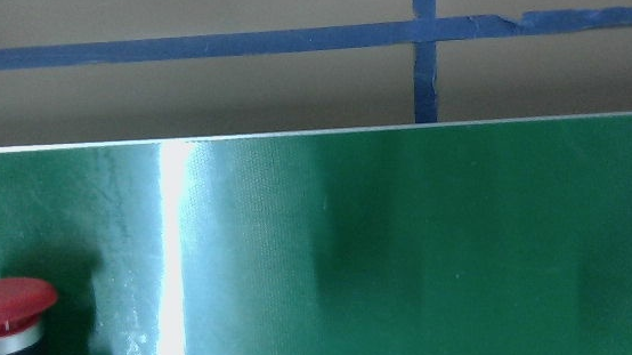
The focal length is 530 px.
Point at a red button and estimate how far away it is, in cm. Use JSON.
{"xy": [6, 306], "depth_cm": 17.4}
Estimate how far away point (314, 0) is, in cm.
23.6
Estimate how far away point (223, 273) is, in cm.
18.5
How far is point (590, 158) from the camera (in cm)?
16.6
